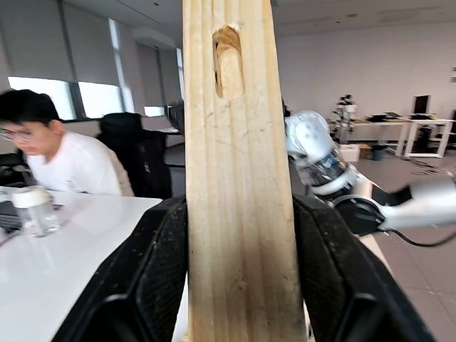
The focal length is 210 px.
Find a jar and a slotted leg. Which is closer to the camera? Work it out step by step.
Jar: pixel (32, 209), depth ~ 63.6 cm
Slotted leg: pixel (239, 179), depth ~ 7.8 cm
Depths: 7.8 < 63.6
Answer: slotted leg
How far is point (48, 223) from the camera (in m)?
0.675
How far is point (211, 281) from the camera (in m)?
0.076
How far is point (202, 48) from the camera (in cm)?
8.8
